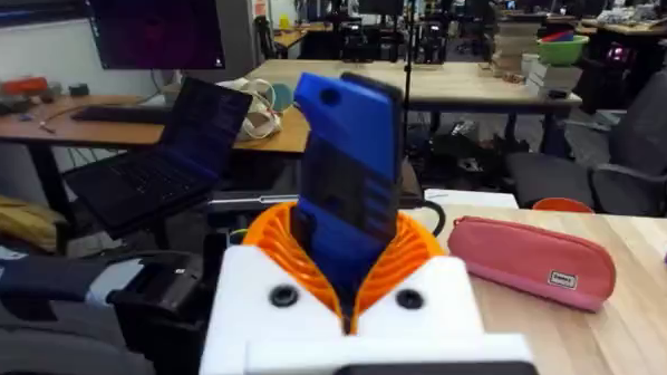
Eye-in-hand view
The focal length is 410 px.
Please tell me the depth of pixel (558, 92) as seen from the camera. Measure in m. 1.98
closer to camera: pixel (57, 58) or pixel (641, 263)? pixel (641, 263)
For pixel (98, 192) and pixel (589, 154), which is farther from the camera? pixel (589, 154)
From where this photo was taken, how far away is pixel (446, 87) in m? 2.23
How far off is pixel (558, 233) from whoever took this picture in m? 0.61
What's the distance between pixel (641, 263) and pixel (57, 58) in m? 2.23
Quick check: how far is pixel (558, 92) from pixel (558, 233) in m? 1.66
